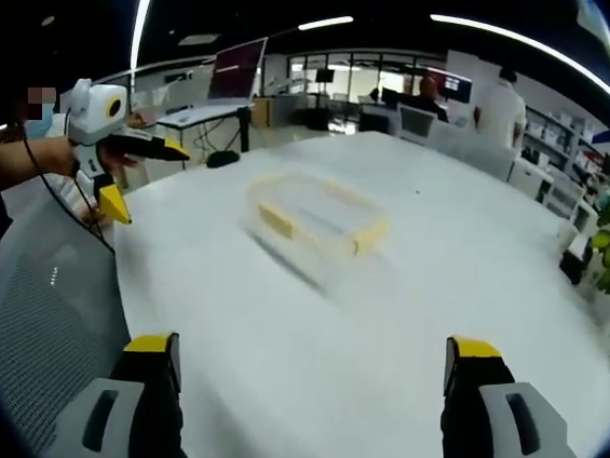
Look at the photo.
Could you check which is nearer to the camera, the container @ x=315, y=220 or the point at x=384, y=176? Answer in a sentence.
Comparing how far the container @ x=315, y=220 and the point at x=384, y=176 are from the camera, the nearer is the container @ x=315, y=220.
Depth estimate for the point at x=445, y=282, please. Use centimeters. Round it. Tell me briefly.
Measured from the camera, the point at x=445, y=282 is 26cm away.
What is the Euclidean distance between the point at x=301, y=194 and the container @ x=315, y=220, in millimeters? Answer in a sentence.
The straight-line distance between the point at x=301, y=194 and the container @ x=315, y=220 is 94mm.
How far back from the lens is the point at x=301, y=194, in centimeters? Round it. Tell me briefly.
From the lens, the point at x=301, y=194 is about 44cm away.
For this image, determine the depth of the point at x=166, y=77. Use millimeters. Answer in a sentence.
In this image, the depth of the point at x=166, y=77 is roughly 4060mm.
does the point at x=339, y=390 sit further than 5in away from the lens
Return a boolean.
true
